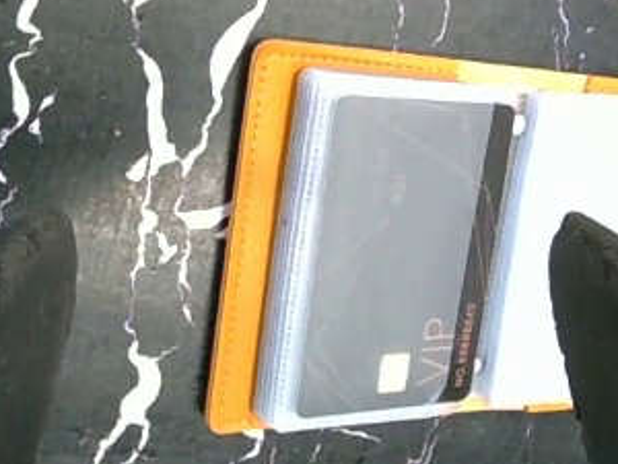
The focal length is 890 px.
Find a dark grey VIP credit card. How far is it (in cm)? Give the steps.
Position in the image: (415, 172)
Opposite edges: (383, 409), (425, 102)
Size in pixels = √((425 − 383)² + (409 − 102)²) = 310 px
Real size ≈ 8.4 cm
Depth = focal length × real size ÷ size in pixels = 890 × 8.4 ÷ 310 = 24.1 cm
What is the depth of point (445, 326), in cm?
24.4
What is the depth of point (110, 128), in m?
0.213
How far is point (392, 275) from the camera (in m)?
0.234
